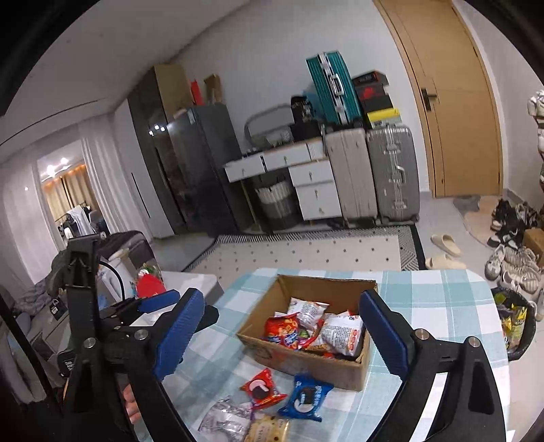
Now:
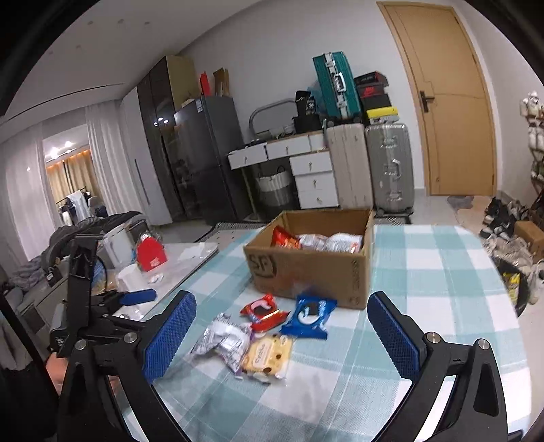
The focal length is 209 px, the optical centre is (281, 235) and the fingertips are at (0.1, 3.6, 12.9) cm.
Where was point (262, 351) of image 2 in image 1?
[262, 433]
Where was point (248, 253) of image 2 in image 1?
[242, 339]
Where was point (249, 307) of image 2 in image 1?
[247, 387]
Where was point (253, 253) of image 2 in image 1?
[247, 341]
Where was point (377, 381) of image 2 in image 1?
out of view
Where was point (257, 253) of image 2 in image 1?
[251, 342]
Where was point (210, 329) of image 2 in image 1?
[213, 415]
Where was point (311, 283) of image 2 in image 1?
[308, 369]
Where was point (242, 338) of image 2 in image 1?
[243, 422]
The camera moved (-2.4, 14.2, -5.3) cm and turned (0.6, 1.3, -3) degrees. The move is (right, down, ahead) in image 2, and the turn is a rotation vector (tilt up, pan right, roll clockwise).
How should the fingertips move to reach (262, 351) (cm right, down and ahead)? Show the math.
Same point in image 1: (262, 433)
Lens distortion: too large to triangulate
Depth ≈ 25.8 cm
Right of the camera ≈ -2.6 cm
Down from the camera ≈ 16.2 cm
From the fingertips = (right, down, depth) − fingertips = (-2.6, 16.2, 25.8) − (0.1, 3.6, 12.9) = (-2.7, 12.6, 12.9) cm
Would the fingertips close on that exact spot? no
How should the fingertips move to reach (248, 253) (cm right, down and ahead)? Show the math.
Same point in image 1: (242, 339)
Lens distortion: too large to triangulate
Depth ≈ 36.5 cm
Right of the camera = (x − centre x) × depth / focal length = (248 − 281) × 36.5 / 209 = -5.8 cm
Down from the camera = (y − centre y) × depth / focal length = (253 − 235) × 36.5 / 209 = 3.1 cm
From the fingertips = (right, down, depth) − fingertips = (-5.8, 3.1, 36.5) − (0.1, 3.6, 12.9) = (-5.9, -0.5, 23.6) cm
Would the fingertips close on that exact spot? no
